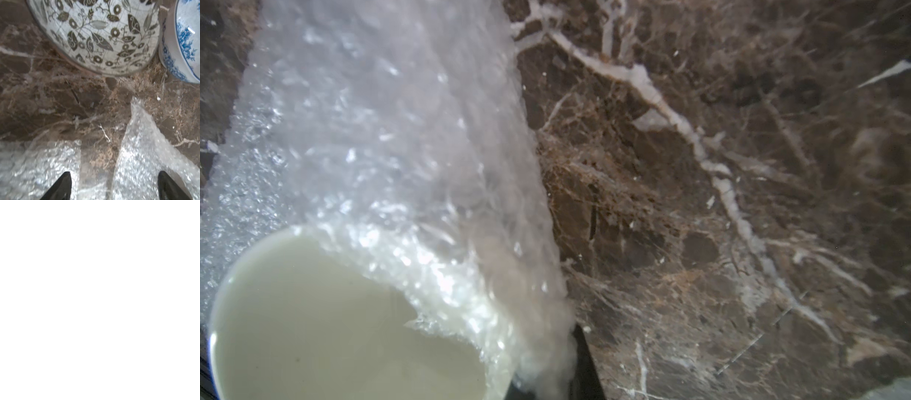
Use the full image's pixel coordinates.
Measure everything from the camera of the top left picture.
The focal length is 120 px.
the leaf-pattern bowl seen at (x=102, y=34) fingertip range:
5.7 in
